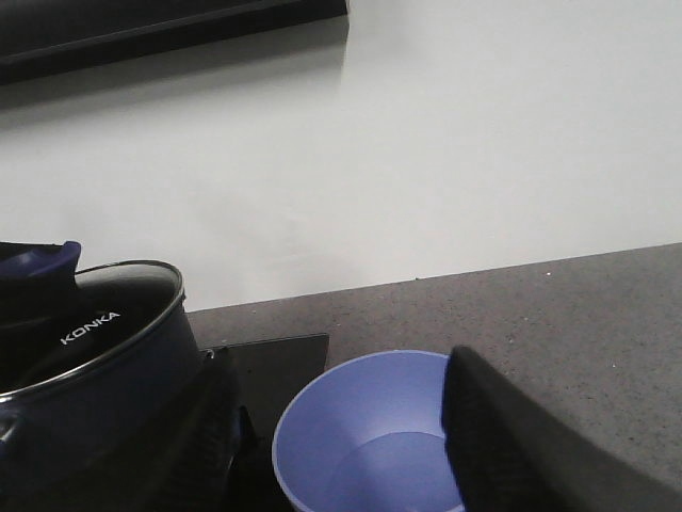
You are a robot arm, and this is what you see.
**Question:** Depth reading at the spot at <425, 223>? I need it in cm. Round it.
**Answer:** 62 cm.

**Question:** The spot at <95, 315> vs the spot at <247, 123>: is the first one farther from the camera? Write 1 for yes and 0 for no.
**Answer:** 0

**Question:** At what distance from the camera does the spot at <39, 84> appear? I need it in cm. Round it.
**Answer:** 58 cm from the camera.

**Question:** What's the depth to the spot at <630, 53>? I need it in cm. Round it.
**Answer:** That's 53 cm.

